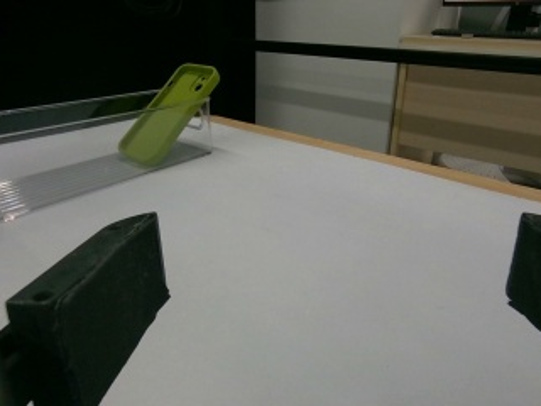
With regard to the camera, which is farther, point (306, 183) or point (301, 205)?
point (306, 183)

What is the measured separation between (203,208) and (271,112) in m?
1.608

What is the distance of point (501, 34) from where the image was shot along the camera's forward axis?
133.0 centimetres

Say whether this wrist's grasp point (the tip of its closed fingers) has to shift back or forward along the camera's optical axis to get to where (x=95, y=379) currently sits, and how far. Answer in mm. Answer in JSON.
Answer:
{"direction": "back", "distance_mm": 40}

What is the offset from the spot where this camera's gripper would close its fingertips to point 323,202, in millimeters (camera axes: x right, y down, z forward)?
(36, -7, 256)

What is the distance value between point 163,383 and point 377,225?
0.699 ft

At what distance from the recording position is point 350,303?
0.768ft

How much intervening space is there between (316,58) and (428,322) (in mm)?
1576

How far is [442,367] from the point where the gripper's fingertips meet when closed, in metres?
0.132

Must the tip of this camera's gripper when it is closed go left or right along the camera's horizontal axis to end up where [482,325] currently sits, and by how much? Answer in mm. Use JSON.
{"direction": "right", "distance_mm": 110}

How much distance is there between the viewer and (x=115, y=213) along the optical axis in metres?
0.353

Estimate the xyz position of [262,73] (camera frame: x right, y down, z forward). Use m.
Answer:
(-0.034, -0.648, 1.849)

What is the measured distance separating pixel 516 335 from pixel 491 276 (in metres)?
0.058

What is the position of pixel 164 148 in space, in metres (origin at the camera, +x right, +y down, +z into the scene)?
(-0.124, -0.065, 0.448)

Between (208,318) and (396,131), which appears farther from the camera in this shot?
(396,131)

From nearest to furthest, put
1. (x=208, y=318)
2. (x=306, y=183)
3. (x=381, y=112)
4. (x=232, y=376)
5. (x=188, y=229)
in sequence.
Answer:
(x=232, y=376) → (x=208, y=318) → (x=188, y=229) → (x=306, y=183) → (x=381, y=112)

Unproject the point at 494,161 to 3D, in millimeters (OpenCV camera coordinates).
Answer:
(846, -157, 1315)

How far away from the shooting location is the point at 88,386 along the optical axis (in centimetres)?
6.9

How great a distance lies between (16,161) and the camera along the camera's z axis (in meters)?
0.338

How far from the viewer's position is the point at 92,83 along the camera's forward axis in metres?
1.410

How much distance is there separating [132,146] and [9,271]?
18.3 cm

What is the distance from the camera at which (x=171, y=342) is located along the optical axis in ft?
0.694

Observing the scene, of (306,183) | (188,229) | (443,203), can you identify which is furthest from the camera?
(306,183)

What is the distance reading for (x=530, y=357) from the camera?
0.189m

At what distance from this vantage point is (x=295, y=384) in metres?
0.183

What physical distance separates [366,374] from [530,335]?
0.342 feet
